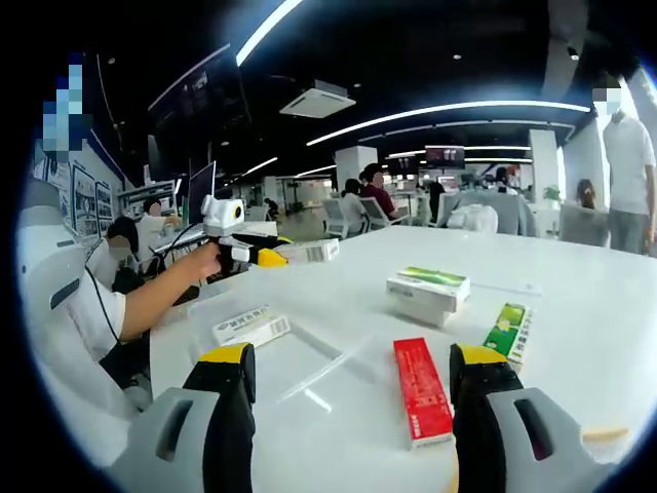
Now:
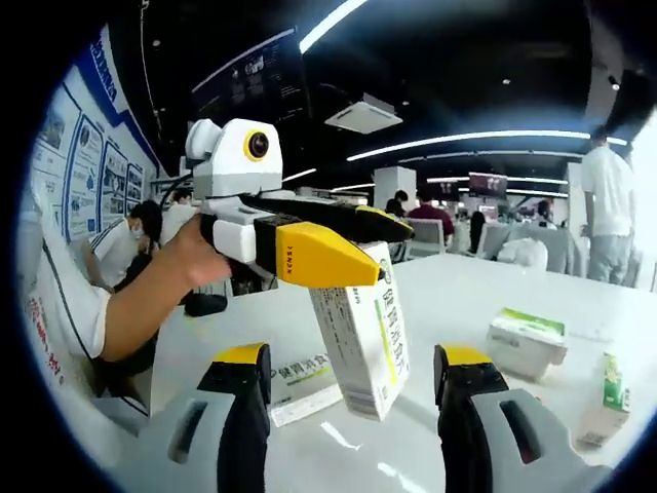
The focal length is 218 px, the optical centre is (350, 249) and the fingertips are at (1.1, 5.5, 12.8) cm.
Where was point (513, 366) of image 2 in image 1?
[413, 313]
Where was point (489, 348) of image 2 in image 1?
[387, 299]
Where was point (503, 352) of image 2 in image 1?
[399, 301]
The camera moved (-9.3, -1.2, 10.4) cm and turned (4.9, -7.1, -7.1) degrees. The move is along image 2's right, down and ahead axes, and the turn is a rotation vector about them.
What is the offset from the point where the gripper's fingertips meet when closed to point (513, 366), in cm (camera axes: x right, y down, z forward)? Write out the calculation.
Same point in image 1: (413, 313)
Lens distortion: too large to triangulate
Depth by eye ~ 19.8 cm
Right of the camera ~ 22.0 cm
Down from the camera ~ 15.6 cm
From the fingertips = (right, down, depth) - fingertips = (22.0, 15.6, 19.8) - (1.1, 5.5, 12.8) = (20.9, 10.1, 7.0) cm
Would closing now pinch that exact spot? no
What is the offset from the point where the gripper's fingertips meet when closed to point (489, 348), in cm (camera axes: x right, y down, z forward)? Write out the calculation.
Same point in image 1: (387, 299)
Lens distortion: too large to triangulate
Depth by eye ~ 23.2 cm
Right of the camera ~ 19.1 cm
Down from the camera ~ 13.6 cm
From the fingertips = (right, down, depth) - fingertips = (19.1, 13.6, 23.2) - (1.1, 5.5, 12.8) = (18.0, 8.1, 10.4) cm
Would closing now pinch that exact spot? no
